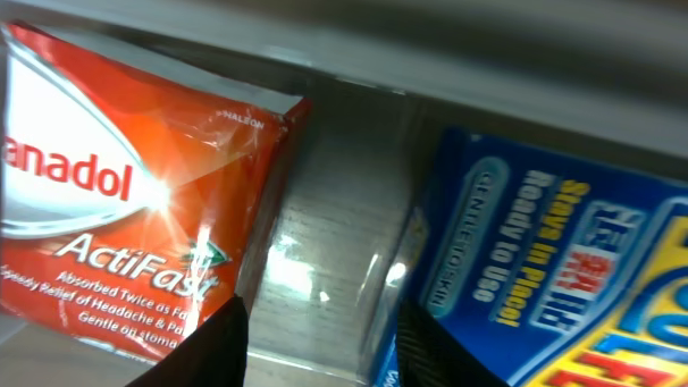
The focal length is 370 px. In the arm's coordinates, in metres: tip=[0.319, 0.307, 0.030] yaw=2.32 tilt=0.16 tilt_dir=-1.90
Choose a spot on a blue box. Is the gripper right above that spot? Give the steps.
Blue box: pixel (550, 278)
Where the gripper would land: (329, 259)
Gap right in the image ≈ 0.058 m
Gap up in the image ≈ 0.013 m, ignoring height (the point only appears below the landing spot because of the viewpoint)
Image right, in the arm's axes = (cos(yaw), sin(yaw)) = (cos(2.32), sin(2.32)) = (-0.681, 0.732)
Image up, in the arm's axes = (-sin(yaw), cos(yaw)) = (-0.732, -0.681)
Move = gap right × image right + gap up × image up = 0.058 × (-0.681, 0.732) + 0.013 × (-0.732, -0.681) = (-0.049, 0.034) m
New position = tip + move = (0.319, 0.307) + (-0.049, 0.034) = (0.270, 0.341) m
Length of the move = √((-0.049)² + 0.034²) = 0.060 m
Lined up (within 0.02 m)? 0.060 ≥ 0.02, so no
